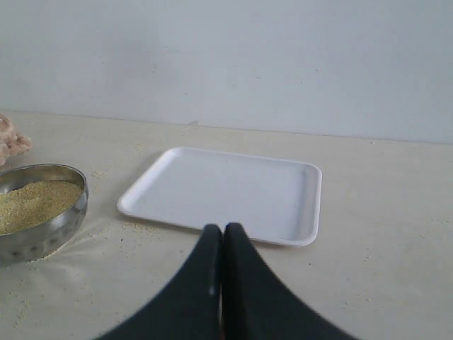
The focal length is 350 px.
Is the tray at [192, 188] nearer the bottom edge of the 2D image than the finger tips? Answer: no
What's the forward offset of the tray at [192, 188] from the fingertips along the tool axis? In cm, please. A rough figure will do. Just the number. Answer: 37
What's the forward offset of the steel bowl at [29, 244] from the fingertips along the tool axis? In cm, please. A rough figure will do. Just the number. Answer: 20
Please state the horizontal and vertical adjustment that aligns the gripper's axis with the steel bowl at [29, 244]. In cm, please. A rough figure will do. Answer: left by 19, then down by 14
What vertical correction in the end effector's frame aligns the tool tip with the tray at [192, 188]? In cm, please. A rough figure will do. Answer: down by 16
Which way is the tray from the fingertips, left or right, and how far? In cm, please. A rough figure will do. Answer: left by 4
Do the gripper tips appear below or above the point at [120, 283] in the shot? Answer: above
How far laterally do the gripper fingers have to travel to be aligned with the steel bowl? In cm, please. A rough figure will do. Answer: left by 19
